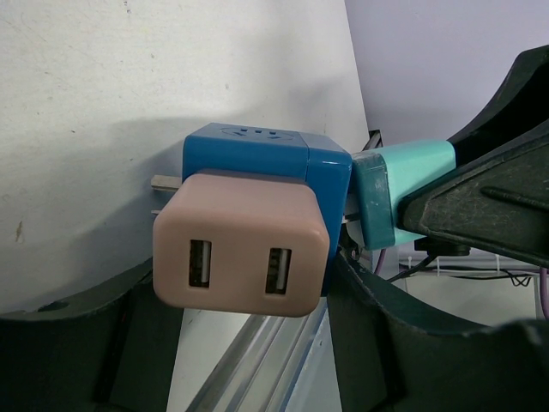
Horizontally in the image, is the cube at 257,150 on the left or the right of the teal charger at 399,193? left
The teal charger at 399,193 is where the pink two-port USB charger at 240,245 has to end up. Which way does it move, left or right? right
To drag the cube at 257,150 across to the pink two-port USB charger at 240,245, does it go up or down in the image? down
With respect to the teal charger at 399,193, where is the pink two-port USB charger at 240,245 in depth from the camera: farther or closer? closer
